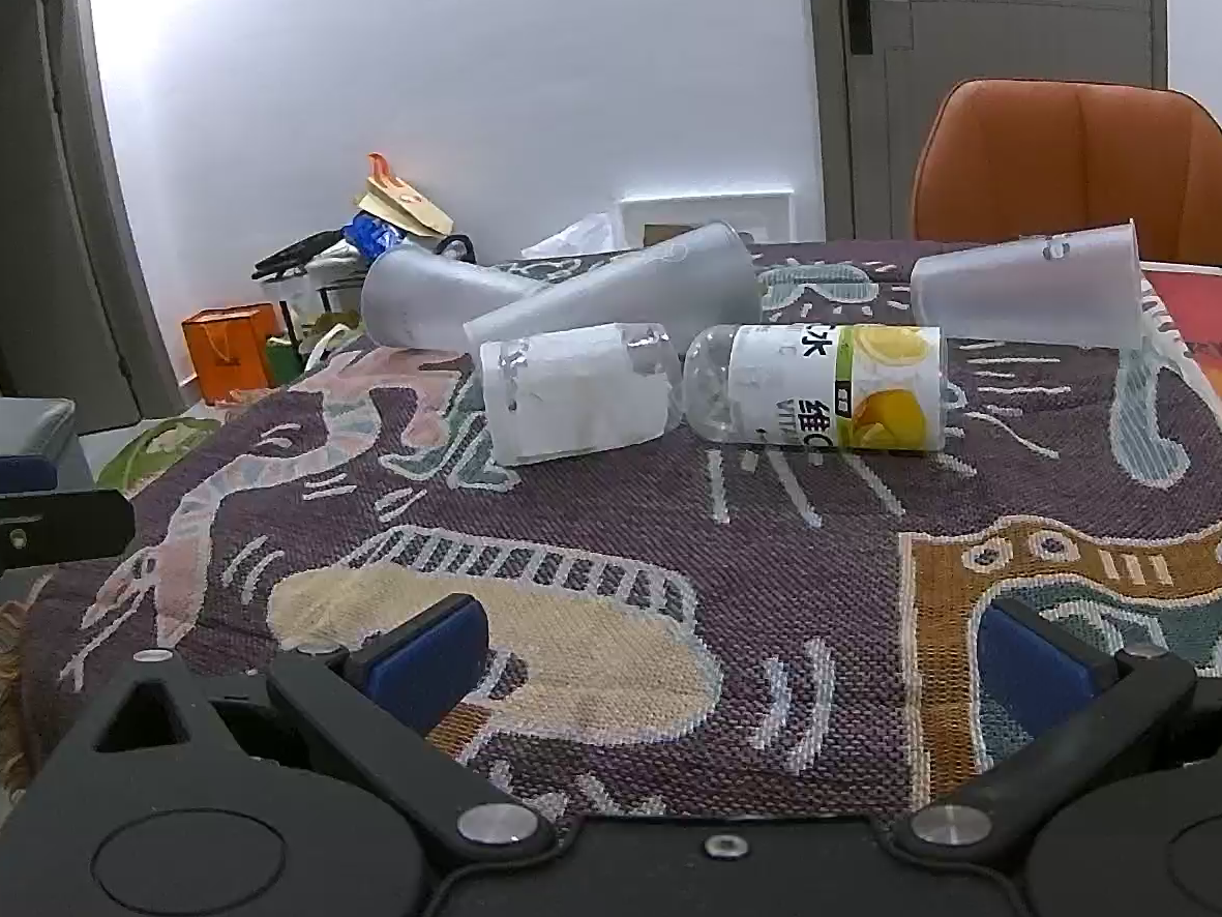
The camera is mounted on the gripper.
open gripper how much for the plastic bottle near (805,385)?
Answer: 0.061 meters
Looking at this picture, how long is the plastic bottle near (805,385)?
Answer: 0.130 meters
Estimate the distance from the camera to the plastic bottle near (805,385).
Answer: 0.367 meters
